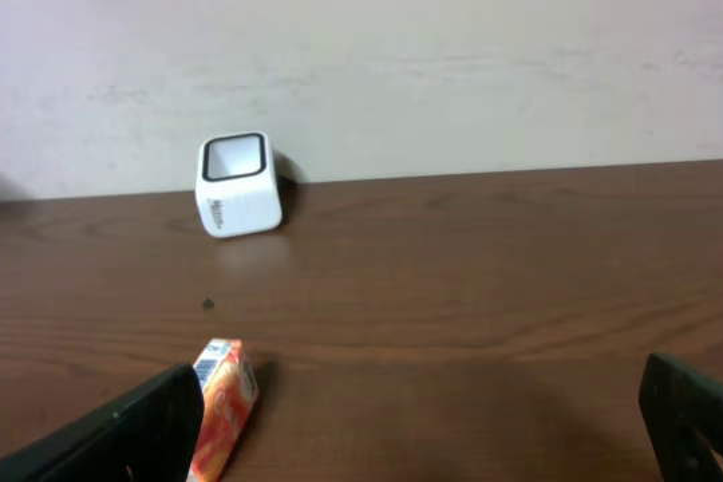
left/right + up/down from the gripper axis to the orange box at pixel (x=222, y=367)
4.5 inches to the left, 4.1 inches down
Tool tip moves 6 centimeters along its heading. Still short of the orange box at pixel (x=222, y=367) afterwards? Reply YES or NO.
YES
